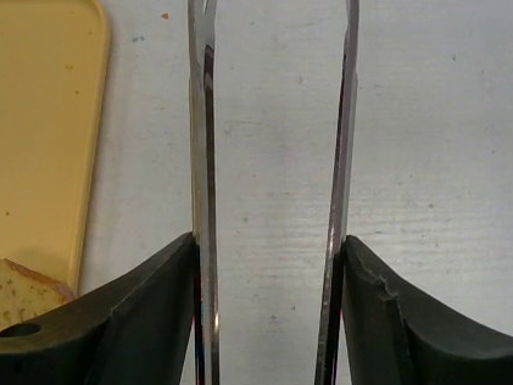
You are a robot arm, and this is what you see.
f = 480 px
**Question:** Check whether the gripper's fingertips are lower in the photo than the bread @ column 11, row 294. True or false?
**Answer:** False.

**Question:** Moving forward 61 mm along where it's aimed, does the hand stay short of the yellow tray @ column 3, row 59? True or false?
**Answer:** true

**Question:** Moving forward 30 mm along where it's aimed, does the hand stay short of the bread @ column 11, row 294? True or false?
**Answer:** false

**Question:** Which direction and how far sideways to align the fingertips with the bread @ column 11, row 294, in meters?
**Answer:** 0.116 m left to line up with the bread @ column 11, row 294.

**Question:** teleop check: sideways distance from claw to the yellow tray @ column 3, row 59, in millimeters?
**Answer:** Best guess: 159 mm left.

